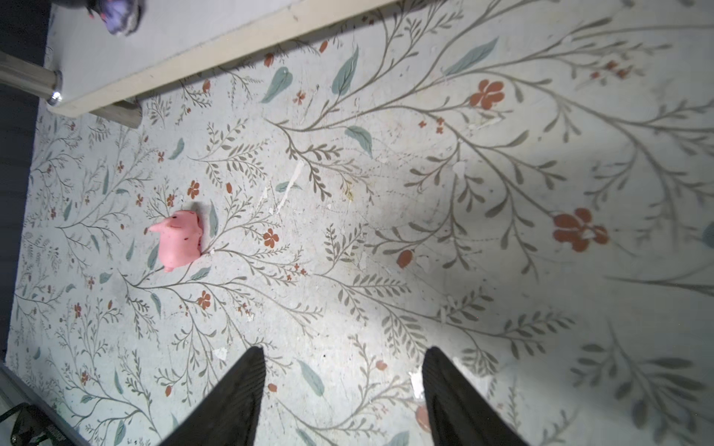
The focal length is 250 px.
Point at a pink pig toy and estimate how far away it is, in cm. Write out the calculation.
Position in the image: (179, 229)
Edges: (169, 217), (189, 262)
Size in pixels = √((189 - 169)² + (262 - 217)²) = 49 px
Real size ≈ 3.9 cm
Depth = focal length × real size / size in pixels = 250 × 3.9 / 49 = 19.9 cm
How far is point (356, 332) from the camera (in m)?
0.15
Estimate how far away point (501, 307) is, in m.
0.12
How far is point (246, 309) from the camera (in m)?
0.20
